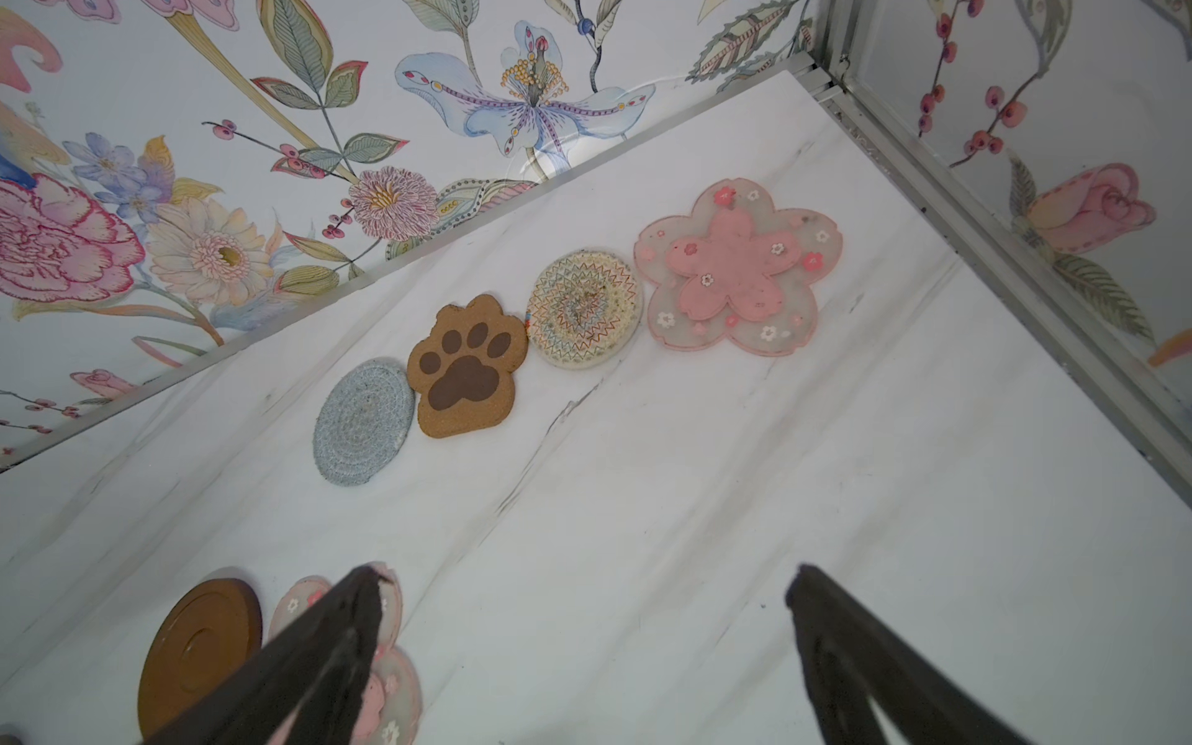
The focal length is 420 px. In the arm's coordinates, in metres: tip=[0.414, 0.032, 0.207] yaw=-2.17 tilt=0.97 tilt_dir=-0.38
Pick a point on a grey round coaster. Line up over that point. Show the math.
Grey round coaster: pixel (365, 423)
Spot straight below the gripper: (673, 581)
Error right in the image ≈ -0.264 m
Error up in the image ≈ 0.122 m
Image right, in the arm's axes = (cos(yaw), sin(yaw)) = (cos(-2.17), sin(-2.17)) = (-0.564, -0.826)
Image up, in the arm's axes = (-sin(yaw), cos(yaw)) = (0.826, -0.564)
Move = error right * image right + error up * image up = -0.264 * (-0.564, -0.826) + 0.122 * (0.826, -0.564) = (0.250, 0.149) m
New position = tip + move = (0.414, 0.032) + (0.250, 0.149) = (0.664, 0.181) m
Distance to move = sqrt(0.250^2 + 0.149^2) = 0.291 m
Lined up before the move (within 0.02 m)? 0.291 >= 0.02, so no
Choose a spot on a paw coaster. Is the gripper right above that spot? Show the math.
Paw coaster: pixel (467, 365)
Spot straight below the gripper: (673, 581)
Error right in the image ≈ -0.160 m
Error up in the image ≈ 0.160 m
Image right, in the arm's axes = (cos(yaw), sin(yaw)) = (cos(-2.17), sin(-2.17)) = (-0.564, -0.826)
Image up, in the arm's axes = (-sin(yaw), cos(yaw)) = (0.826, -0.564)
Move = error right * image right + error up * image up = -0.160 * (-0.564, -0.826) + 0.160 * (0.826, -0.564) = (0.222, 0.042) m
New position = tip + move = (0.414, 0.032) + (0.222, 0.042) = (0.636, 0.074) m
Distance to move = sqrt(0.222^2 + 0.042^2) = 0.226 m
Lined up (within 0.02 m)? 0.226 >= 0.02, so no
